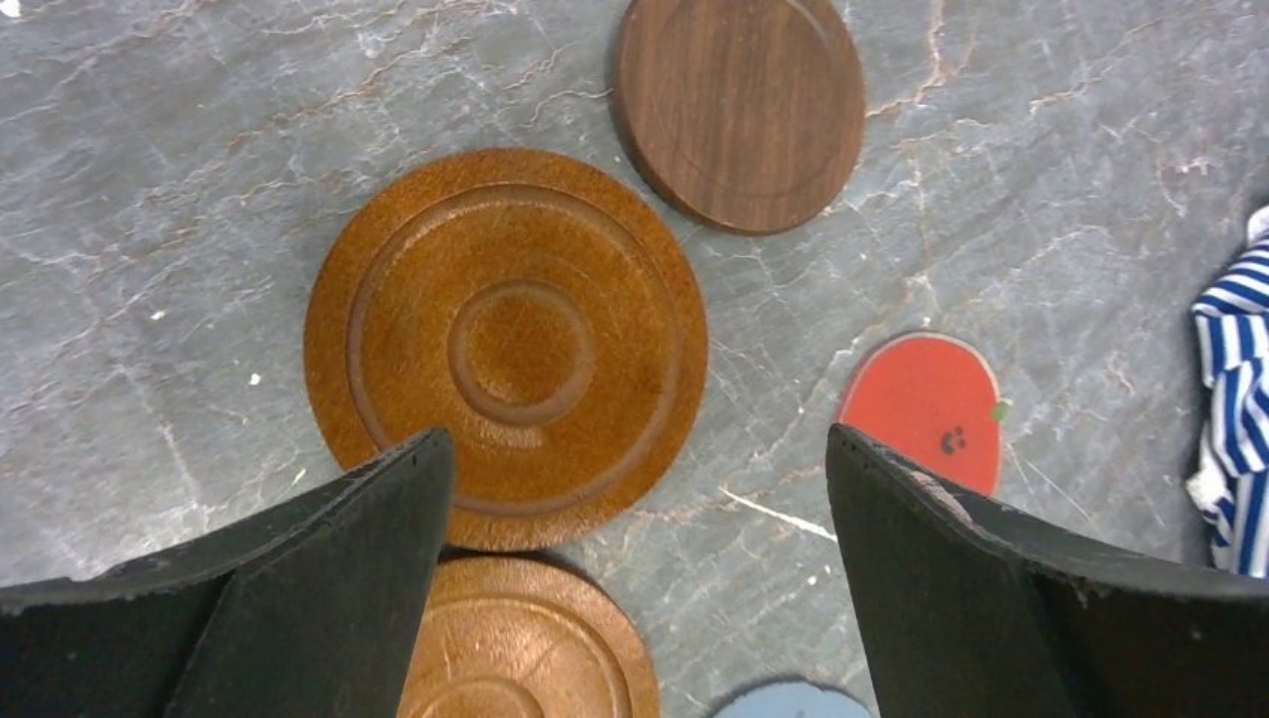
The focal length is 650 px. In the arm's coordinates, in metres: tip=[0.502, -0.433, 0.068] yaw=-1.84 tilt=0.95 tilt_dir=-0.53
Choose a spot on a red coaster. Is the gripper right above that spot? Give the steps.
Red coaster: pixel (922, 404)
Spot straight below the gripper: (590, 429)
Error right in the image ≈ 0.131 m
Error up in the image ≈ 0.004 m
Image right, in the arm's axes = (cos(yaw), sin(yaw)) = (cos(-1.84), sin(-1.84)) = (-0.266, -0.964)
Image up, in the arm's axes = (-sin(yaw), cos(yaw)) = (0.964, -0.266)
Move = error right × image right + error up × image up = 0.131 × (-0.266, -0.964) + 0.004 × (0.964, -0.266) = (-0.031, -0.127) m
New position = tip + move = (0.502, -0.433) + (-0.031, -0.127) = (0.471, -0.560) m
Distance to move = √((-0.031)² + (-0.127)²) = 0.131 m
Lined up (within 0.02 m)? 0.131 ≥ 0.02, so no
